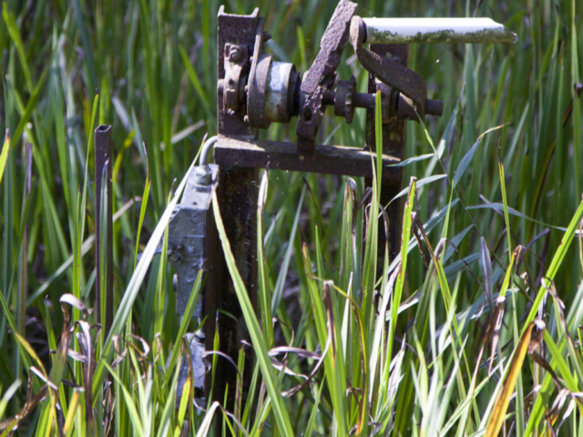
- the white painted handle bar near (435, 31) camera range: 5 ft.
- the metal plate near (300, 162) camera range: 5 ft.
- the cylindrical metal hub near (272, 93) camera range: 5 ft.
- the metal shaft near (107, 227) camera range: 5 ft.
- the vertical metal post near (237, 225) camera range: 6 ft.
- the curved metal lever near (389, 68) camera range: 5 ft.
